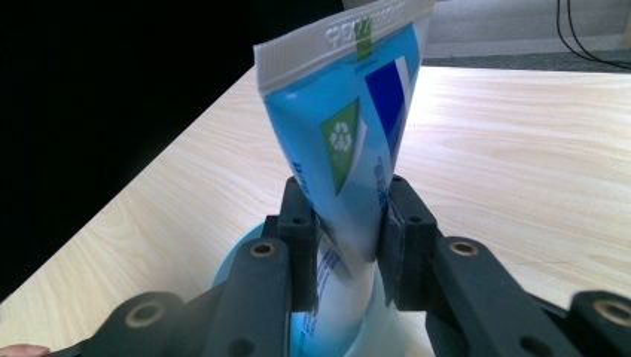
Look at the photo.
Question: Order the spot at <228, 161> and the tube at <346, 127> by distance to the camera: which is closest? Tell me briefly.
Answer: The tube at <346, 127> is in front.

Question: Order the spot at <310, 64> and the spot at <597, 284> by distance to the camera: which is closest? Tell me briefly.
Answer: The spot at <310, 64> is in front.

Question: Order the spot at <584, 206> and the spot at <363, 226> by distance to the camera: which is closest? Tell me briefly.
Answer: The spot at <363, 226> is in front.

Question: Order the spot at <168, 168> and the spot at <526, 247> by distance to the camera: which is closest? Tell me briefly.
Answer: The spot at <526, 247> is in front.

